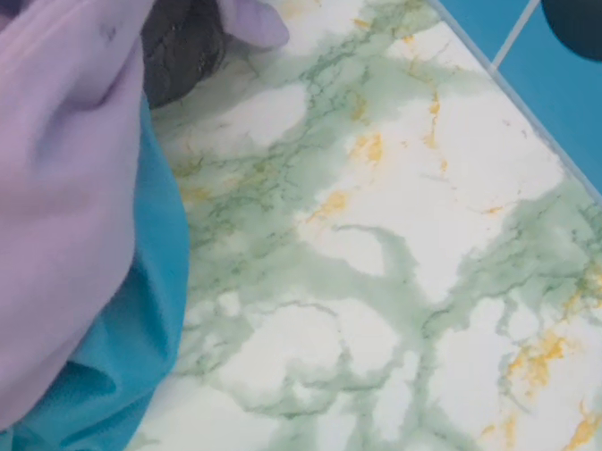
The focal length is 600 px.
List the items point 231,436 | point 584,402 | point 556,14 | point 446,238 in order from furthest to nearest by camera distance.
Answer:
point 556,14 → point 446,238 → point 584,402 → point 231,436

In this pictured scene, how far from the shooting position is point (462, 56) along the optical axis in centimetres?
28.9

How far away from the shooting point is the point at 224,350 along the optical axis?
7.29 inches

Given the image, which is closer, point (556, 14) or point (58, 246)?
point (58, 246)

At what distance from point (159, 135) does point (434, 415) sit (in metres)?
0.13

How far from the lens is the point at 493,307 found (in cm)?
22.0

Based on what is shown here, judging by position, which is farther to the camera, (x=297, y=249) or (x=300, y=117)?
(x=300, y=117)

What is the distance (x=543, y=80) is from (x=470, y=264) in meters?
0.15

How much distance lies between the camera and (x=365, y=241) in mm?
221

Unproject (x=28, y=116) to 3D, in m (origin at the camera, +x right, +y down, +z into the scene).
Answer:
(-0.053, -0.020, 0.110)

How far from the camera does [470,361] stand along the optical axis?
0.21 meters

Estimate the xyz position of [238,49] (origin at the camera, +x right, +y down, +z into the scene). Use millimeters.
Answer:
(-28, -70, 259)

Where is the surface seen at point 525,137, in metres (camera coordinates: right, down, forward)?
(0.086, -0.033, 0.270)

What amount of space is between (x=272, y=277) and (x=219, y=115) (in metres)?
0.07

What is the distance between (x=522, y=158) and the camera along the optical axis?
26.2 centimetres

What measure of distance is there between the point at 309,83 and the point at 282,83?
0.038 ft

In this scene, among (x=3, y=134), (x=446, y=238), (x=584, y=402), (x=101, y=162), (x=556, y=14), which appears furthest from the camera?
(x=556, y=14)

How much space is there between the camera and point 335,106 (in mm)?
254

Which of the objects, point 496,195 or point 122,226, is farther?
point 496,195

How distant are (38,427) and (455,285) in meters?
0.14

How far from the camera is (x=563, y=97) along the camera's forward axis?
33.6 centimetres

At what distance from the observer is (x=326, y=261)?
0.21 metres
